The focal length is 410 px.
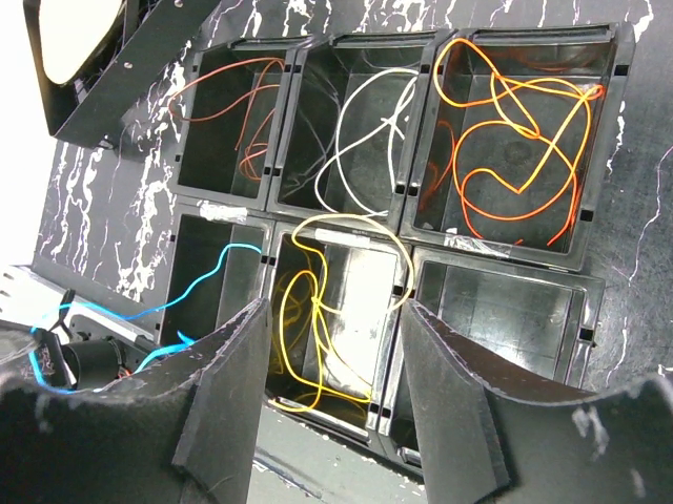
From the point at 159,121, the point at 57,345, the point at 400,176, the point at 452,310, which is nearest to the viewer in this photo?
the point at 400,176

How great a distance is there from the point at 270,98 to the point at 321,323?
0.816 ft

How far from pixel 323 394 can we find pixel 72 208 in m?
0.482

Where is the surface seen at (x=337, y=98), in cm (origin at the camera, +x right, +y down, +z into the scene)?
(-0.3, -15.5, 40.2)

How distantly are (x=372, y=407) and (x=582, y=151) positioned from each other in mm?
251

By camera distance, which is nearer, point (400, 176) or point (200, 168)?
point (400, 176)

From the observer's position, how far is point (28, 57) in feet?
2.052

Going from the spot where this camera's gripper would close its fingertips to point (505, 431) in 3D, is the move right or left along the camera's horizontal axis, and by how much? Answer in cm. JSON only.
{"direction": "right", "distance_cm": 2.4}

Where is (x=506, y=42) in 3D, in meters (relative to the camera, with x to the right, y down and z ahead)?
(0.125, -0.161, 0.306)

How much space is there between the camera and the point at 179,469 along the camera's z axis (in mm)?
65

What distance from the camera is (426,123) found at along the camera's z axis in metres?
0.293

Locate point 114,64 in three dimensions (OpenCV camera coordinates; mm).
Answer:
(-254, -216, 458)

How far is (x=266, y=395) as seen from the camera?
371mm

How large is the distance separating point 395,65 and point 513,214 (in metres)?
0.171

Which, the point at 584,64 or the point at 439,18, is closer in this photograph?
the point at 584,64

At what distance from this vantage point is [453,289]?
354 millimetres

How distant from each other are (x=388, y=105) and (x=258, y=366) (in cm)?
32.5

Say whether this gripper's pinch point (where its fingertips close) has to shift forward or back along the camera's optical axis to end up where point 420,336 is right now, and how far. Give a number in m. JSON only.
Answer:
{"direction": "back", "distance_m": 0.036}

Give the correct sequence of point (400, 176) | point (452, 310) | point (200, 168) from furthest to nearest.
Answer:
point (200, 168), point (452, 310), point (400, 176)

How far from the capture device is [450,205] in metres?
0.358

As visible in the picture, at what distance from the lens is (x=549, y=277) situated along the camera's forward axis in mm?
255

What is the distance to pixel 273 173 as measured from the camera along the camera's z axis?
350mm

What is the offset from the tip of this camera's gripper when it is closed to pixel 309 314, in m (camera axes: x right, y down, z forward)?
(-0.028, 0.037, 0.255)

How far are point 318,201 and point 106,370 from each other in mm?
342

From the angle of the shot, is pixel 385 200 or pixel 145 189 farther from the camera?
pixel 145 189

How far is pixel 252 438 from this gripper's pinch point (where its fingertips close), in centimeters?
5.1

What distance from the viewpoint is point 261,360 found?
128 millimetres
